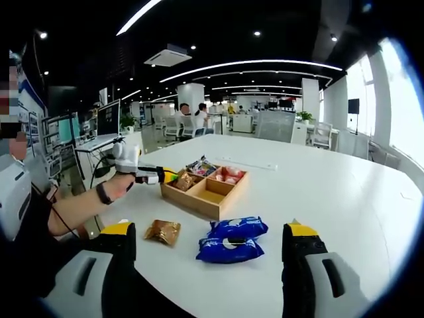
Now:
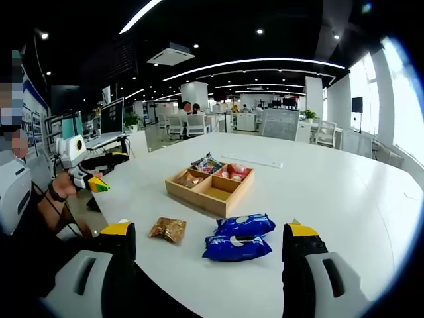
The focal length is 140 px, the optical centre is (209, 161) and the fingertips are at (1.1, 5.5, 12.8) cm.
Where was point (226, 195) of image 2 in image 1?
[220, 197]
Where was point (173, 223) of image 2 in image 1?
[168, 226]
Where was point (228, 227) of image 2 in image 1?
[222, 230]
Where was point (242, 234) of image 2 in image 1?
[234, 237]
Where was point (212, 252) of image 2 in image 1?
[206, 254]
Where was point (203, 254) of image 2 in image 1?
[196, 256]
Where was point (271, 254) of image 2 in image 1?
[264, 256]
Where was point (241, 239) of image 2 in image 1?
[233, 242]
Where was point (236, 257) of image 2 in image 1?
[229, 259]
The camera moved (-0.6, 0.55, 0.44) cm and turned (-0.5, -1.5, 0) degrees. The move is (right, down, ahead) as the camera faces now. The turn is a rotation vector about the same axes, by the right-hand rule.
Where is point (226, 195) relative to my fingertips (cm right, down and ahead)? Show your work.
Same point in image 1: (220, 197)
Lens distortion: small
With the camera's turn undone = (220, 197) rotated by (0.5, 1.5, 0) degrees = (224, 196)
Shift in x = 224 - 226 = -2 px, too small to triangulate
Depth: about 38.6 cm
Right of the camera: about 5.0 cm
Down from the camera: about 9.4 cm
From the fingertips = (right, down, depth) - fingertips = (5.0, 9.4, 38.6) - (1.1, 5.5, 12.8) = (3.9, 3.9, 25.8) cm
Would closing now pinch that exact spot? no
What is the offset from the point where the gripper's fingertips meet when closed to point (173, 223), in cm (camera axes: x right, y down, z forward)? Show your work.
Same point in image 1: (168, 226)
Lens distortion: too large to triangulate
Depth: about 27.7 cm
Right of the camera: about -7.7 cm
Down from the camera: about 13.5 cm
From the fingertips = (right, down, depth) - fingertips = (-7.7, 13.5, 27.7) - (1.1, 5.5, 12.8) = (-8.8, 8.0, 14.9) cm
Would closing now pinch that exact spot? no
